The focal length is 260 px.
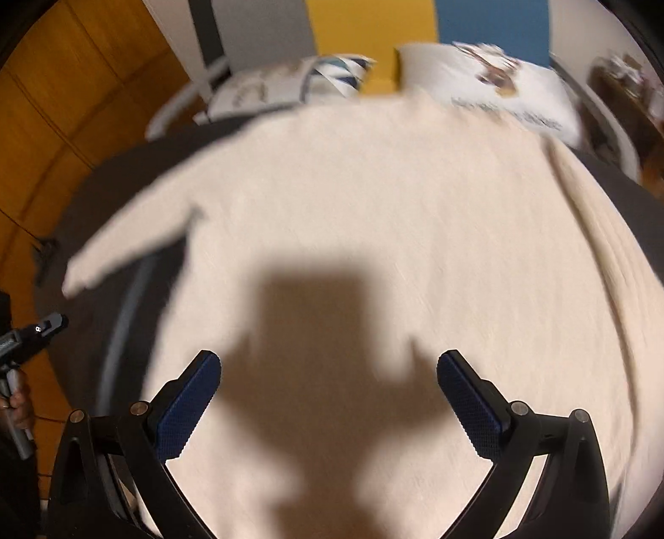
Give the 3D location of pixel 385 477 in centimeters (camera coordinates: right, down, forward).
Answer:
(3.3, 12.2, 11.6)

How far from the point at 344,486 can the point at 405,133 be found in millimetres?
292

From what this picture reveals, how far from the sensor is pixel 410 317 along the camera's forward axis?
0.512 feet

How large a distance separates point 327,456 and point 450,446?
0.242 feet

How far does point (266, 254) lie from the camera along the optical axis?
0.655 feet

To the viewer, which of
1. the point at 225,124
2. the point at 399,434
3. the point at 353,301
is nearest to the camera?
the point at 399,434

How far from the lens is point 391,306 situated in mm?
162

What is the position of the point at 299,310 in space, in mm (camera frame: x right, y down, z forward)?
(-22, 27, 174)

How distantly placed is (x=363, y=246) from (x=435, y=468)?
0.510ft

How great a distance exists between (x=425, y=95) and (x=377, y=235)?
0.203 m

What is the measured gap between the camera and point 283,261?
19.4cm

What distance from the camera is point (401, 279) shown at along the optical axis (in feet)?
0.551

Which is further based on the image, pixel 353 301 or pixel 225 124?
pixel 225 124

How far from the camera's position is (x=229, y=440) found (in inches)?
5.62

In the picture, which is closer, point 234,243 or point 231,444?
point 231,444

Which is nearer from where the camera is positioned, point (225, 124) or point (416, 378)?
point (416, 378)

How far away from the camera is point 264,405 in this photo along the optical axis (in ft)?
0.494

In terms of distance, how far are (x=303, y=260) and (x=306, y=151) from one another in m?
0.123

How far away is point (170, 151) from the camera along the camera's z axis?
0.399 meters

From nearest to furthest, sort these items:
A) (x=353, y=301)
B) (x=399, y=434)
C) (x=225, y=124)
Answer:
(x=399, y=434)
(x=353, y=301)
(x=225, y=124)

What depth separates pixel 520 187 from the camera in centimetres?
17.7

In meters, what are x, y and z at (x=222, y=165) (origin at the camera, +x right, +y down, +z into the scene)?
(-0.126, -0.122, 0.270)

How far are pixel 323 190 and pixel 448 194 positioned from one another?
103mm
